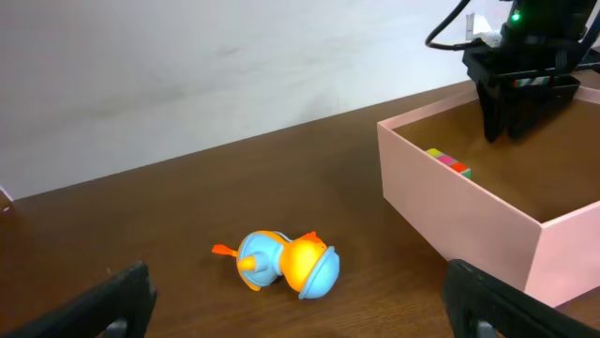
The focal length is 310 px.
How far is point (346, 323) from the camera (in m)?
0.253
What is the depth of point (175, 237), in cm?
40.4
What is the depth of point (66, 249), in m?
0.440
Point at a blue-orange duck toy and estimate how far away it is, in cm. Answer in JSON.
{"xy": [272, 256], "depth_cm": 27.6}
